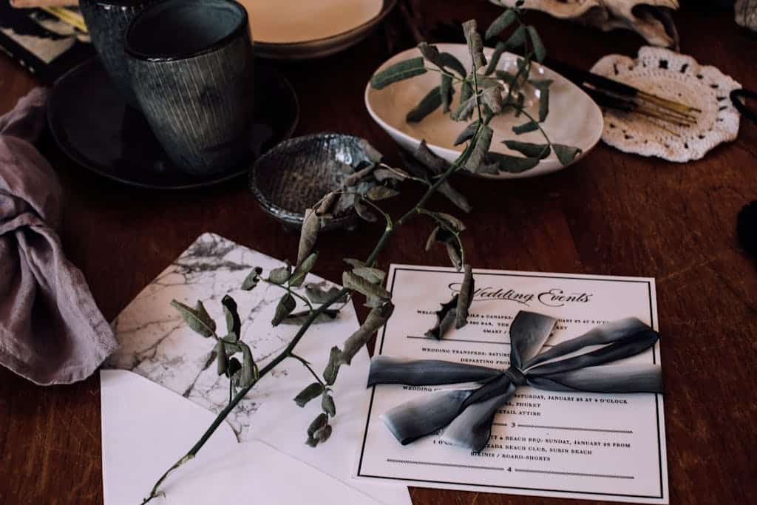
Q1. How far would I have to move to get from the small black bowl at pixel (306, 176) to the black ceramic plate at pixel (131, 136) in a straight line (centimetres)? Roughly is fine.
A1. 12 centimetres

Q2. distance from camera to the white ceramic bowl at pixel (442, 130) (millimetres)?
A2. 693 millimetres

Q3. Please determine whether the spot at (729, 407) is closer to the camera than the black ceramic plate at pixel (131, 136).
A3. yes

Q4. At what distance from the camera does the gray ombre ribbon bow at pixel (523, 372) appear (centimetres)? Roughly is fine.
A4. 57 centimetres

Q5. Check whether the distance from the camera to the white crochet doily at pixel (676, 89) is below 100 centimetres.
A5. yes

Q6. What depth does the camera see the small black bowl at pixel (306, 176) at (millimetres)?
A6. 656 millimetres

